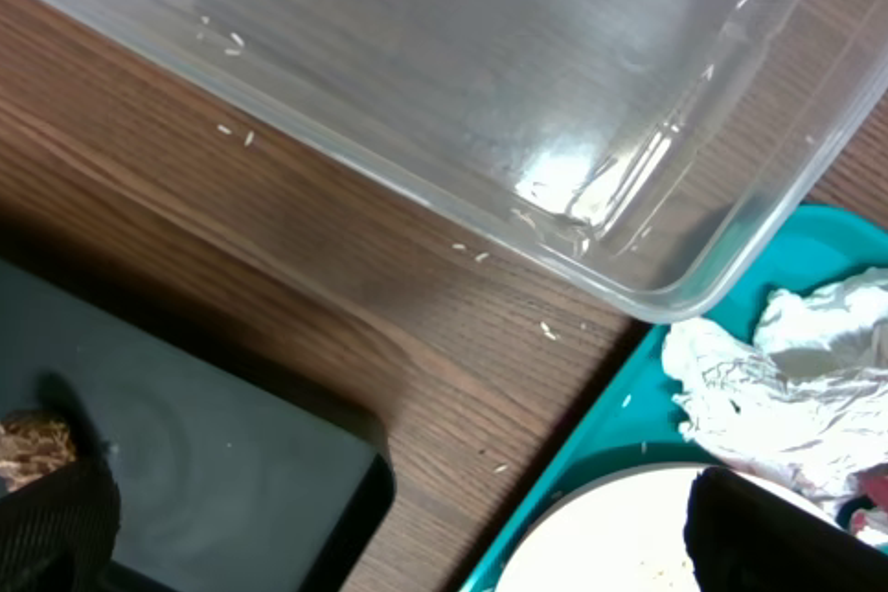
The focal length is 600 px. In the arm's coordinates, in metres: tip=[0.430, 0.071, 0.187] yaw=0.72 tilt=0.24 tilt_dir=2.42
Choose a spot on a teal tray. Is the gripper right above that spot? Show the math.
Teal tray: pixel (830, 243)
Where the gripper would land: (416, 263)
Offset right in the image ~ 0.185 m
Offset up in the image ~ 0.014 m
Image right, in the arm's axes = (cos(yaw), sin(yaw)) = (cos(0.72), sin(0.72)) = (0.752, 0.659)
Image up, in the arm's axes = (-sin(yaw), cos(yaw)) = (-0.659, 0.752)
Move = offset right * image right + offset up * image up = 0.185 * (0.752, 0.659) + 0.014 * (-0.659, 0.752) = (0.130, 0.132) m
Target = tip + move = (0.430, 0.071) + (0.130, 0.132) = (0.560, 0.203) m
Distance to move = sqrt(0.130**2 + 0.132**2) = 0.185 m
Lined up (within 0.02 m)? 0.185 >= 0.02, so no
